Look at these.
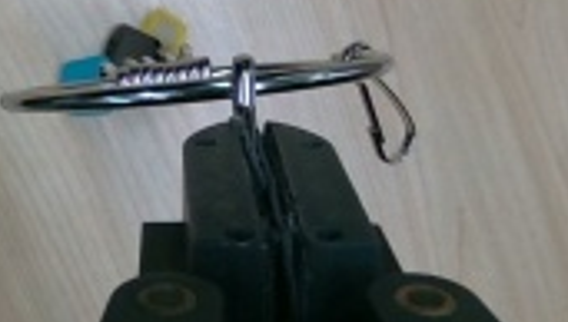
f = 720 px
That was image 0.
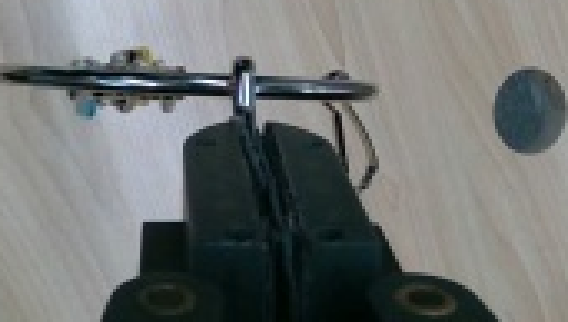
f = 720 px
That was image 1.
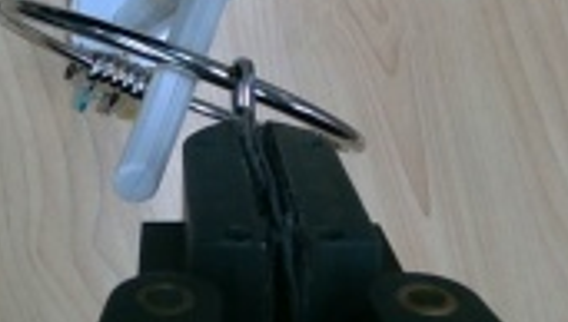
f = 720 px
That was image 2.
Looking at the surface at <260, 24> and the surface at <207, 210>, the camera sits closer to the surface at <207, 210>.
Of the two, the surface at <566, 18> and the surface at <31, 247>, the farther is the surface at <566, 18>.
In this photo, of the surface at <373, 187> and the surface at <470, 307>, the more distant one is the surface at <373, 187>.
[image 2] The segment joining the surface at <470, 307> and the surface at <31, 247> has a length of 272 mm.
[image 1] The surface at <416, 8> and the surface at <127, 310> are 360 mm apart.
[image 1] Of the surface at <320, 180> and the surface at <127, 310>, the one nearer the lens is the surface at <127, 310>.
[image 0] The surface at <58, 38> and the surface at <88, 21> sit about 14 mm from each other.
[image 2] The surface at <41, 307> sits 314 mm from the camera.
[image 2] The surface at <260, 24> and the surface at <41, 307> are 163 mm apart.
